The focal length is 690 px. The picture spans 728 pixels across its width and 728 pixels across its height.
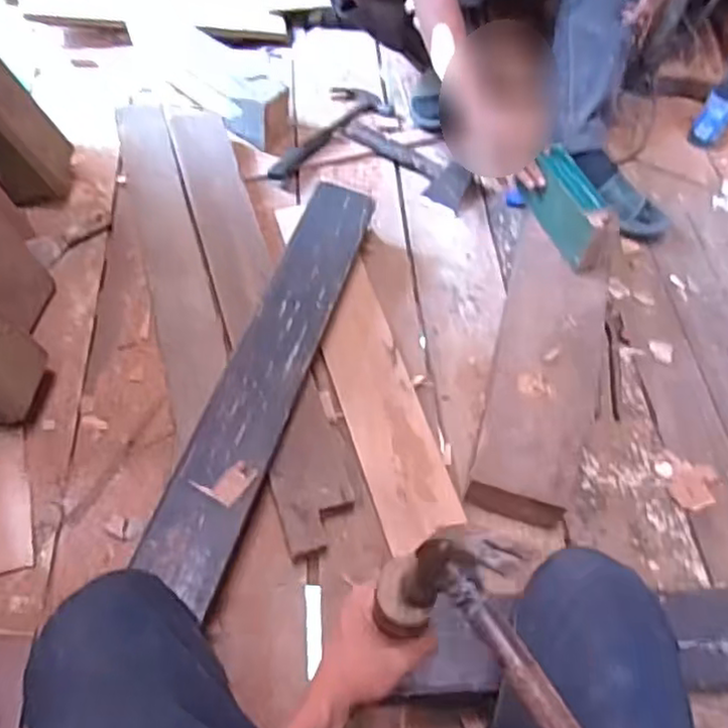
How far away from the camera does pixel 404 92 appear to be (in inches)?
54.03

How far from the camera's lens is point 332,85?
137.3cm

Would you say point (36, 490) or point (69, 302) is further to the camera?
point (69, 302)

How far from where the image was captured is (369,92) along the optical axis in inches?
53.10

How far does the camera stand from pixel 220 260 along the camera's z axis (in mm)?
1040

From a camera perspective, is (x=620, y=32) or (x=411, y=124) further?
(x=411, y=124)

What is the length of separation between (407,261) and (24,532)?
2.265 feet

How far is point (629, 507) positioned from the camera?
93.3 centimetres

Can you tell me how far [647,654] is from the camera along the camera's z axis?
581 mm

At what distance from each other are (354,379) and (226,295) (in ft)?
0.741

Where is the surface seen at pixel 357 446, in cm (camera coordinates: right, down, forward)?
(-0.9, 11.3, 94.8)

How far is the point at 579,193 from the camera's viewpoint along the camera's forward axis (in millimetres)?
1034

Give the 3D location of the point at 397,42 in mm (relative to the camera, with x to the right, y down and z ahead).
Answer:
(61, -585, 1251)

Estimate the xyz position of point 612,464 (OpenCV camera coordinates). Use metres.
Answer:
(0.350, 0.142, 0.970)

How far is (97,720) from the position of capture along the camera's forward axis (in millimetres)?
506

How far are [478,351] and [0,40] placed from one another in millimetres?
1033

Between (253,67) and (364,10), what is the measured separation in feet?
1.037

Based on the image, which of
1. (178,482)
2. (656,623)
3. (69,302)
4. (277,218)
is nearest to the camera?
(656,623)

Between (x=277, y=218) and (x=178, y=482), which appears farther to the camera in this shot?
(x=277, y=218)

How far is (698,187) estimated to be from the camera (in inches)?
51.90

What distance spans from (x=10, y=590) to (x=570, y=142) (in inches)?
42.70

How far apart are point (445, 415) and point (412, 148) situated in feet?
1.790

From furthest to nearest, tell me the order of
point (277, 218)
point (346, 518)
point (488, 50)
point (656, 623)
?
point (488, 50) > point (277, 218) > point (346, 518) > point (656, 623)
